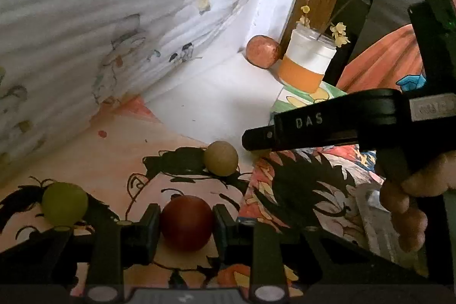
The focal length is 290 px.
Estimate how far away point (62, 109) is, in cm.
14.8
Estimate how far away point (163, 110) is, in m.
0.28
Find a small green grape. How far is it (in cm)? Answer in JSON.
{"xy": [64, 200], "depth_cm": 14.5}
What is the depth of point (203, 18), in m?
0.27
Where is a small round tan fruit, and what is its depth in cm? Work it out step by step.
Pixel: (220, 157)
Endpoints: (203, 158), (238, 158)
Span in the image = 238 - 203 = 35 px
Real span ≈ 2.8 cm
Depth = focal length · real span / span in the image = 290 · 2.8 / 35 = 23.2 cm
